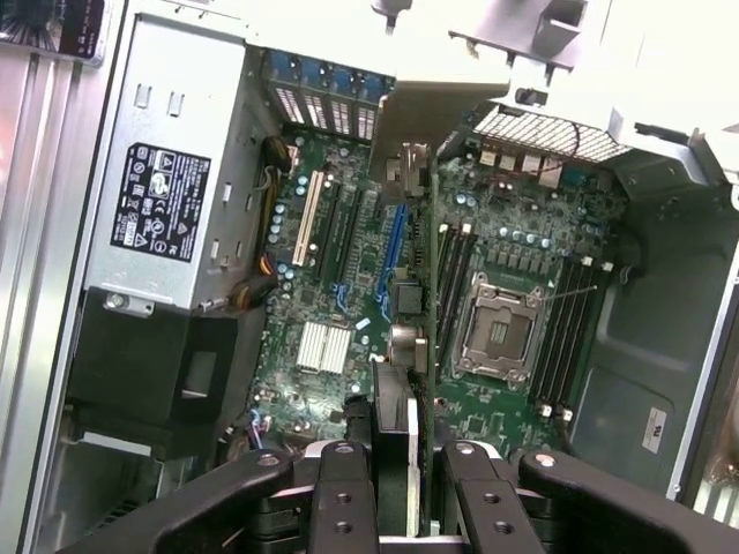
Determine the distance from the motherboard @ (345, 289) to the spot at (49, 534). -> 11.2 inches.
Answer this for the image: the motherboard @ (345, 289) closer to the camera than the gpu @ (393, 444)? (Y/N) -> N.
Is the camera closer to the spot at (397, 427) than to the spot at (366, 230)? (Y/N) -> Y.
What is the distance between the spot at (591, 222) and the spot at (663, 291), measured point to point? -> 3.9 inches.
